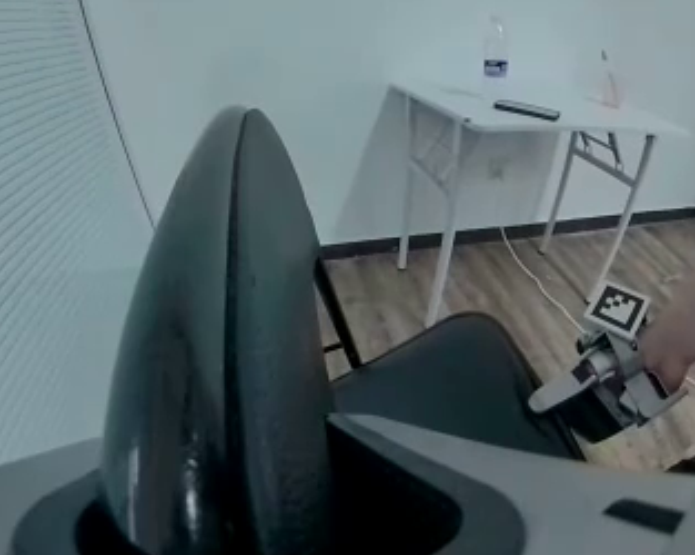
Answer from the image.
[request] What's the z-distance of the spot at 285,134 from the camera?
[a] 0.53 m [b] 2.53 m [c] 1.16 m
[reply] c
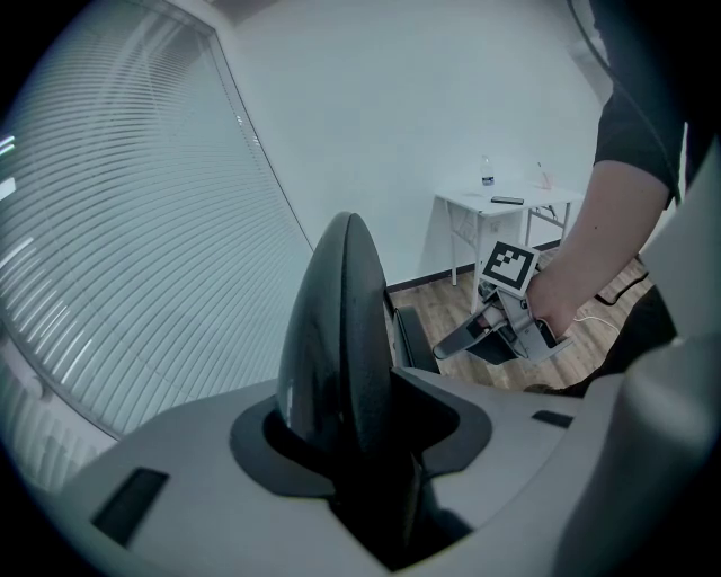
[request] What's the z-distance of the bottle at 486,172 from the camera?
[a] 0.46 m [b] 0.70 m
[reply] b
